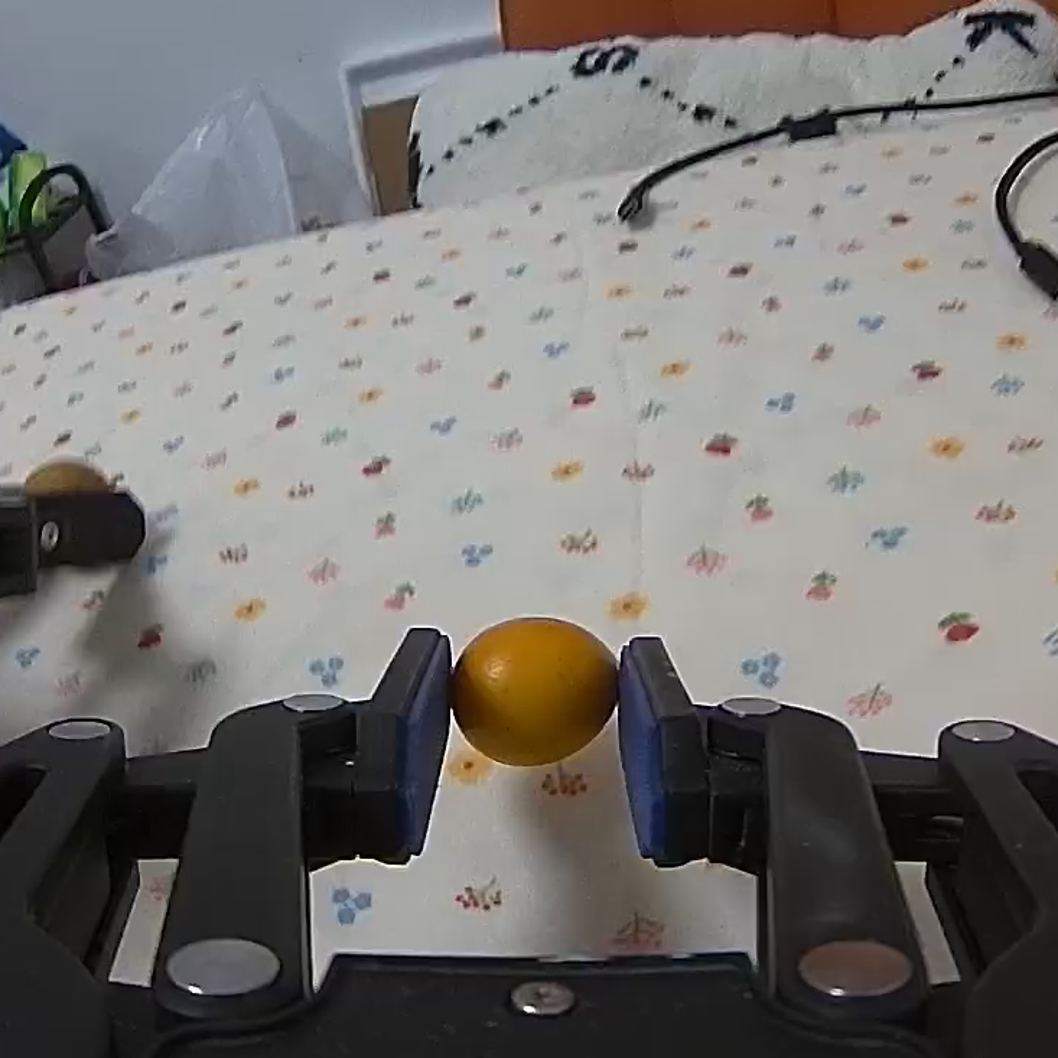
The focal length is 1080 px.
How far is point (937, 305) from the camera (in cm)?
28.3
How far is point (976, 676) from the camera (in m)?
0.178
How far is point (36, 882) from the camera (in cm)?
6.2
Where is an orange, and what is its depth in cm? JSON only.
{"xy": [530, 680], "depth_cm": 12.9}
